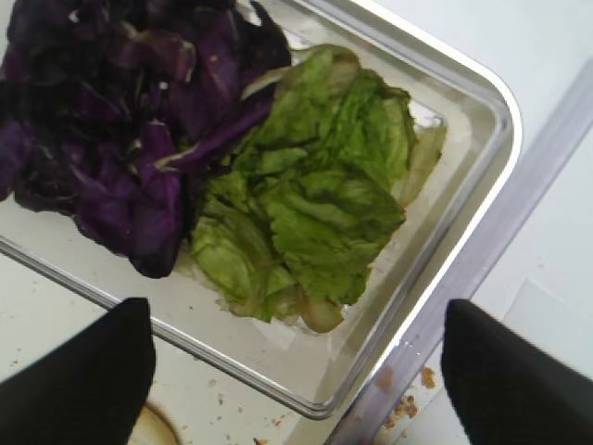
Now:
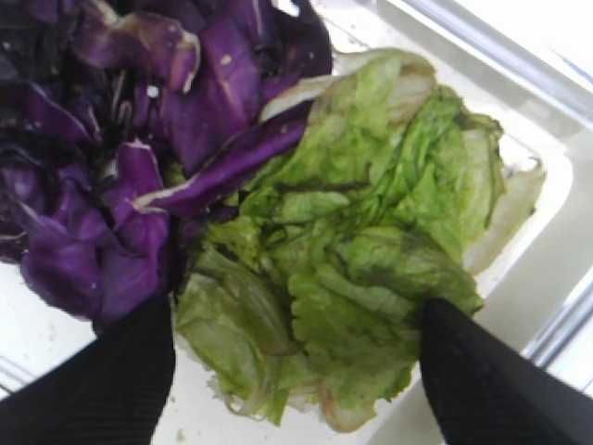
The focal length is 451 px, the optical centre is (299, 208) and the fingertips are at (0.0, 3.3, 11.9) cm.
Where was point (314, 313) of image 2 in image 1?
[287, 229]
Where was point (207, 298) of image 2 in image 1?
[212, 230]
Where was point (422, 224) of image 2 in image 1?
[357, 163]
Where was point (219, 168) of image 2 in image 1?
[214, 135]
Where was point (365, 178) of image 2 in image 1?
[316, 134]
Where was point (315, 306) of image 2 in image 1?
[287, 224]
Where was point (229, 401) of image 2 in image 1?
[232, 307]
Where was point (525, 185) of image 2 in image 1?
[433, 137]
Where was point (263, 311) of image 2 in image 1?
[253, 239]
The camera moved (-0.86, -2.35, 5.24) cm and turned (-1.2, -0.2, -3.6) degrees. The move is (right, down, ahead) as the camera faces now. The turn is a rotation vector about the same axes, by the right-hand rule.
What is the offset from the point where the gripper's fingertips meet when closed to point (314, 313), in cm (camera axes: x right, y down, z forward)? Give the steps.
Same point in image 1: (287, 229)
Lens distortion: small
With the camera's turn undone = (287, 229) rotated by (1.2, 0.2, 3.6) degrees = (288, 219)
Parallax in y = 219 - 313 = -94 px
Pixels from centre = 219 - 208 = 11 px
Depth = (focal length × move down - pixels from centre × move ahead) / parallax = (451 × (-2.35) - 11 × 5.24) / (-94) = (-1059.85 - 57.64) / (-94) = -1117.49 / (-94) = 11.9 cm
Right of the camera = (x - centre x) × depth / focal length = (314 - 299) × 11.9 / 451 = 0.4 cm
Down from the camera = (y - centre y) × depth / focal length = (313 - 208) × 11.9 / 451 = 2.8 cm
From the fingertips = (right, down, depth) - fingertips = (0.4, 2.8, 11.9) - (0.0, 3.3, 11.9) = (0.4, -0.5, 0.0) cm
Would the fingertips close on that exact spot? yes
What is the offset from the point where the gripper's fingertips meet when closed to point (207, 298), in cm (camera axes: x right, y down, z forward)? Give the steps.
Same point in image 1: (212, 230)
Lens distortion: small
With the camera's turn undone = (212, 230) rotated by (1.2, 0.2, 3.6) degrees = (213, 215)
Parallax in y = 215 - 298 = -83 px
Pixels from centre = 215 - 208 = 7 px
Depth = (focal length × move down - pixels from centre × move ahead) / parallax = (451 × (-2.35) - 7 × 5.24) / (-83) = (-1059.85 - 36.68) / (-83) = -1096.53 / (-83) = 13.2 cm
Right of the camera = (x - centre x) × depth / focal length = (207 - 299) × 13.2 / 451 = -2.7 cm
Down from the camera = (y - centre y) × depth / focal length = (298 - 208) × 13.2 / 451 = 2.6 cm
From the fingertips = (right, down, depth) - fingertips = (-2.7, 2.6, 13.2) - (0.0, 3.3, 11.9) = (-2.7, -0.7, 1.3) cm
Would the fingertips close on that exact spot? no
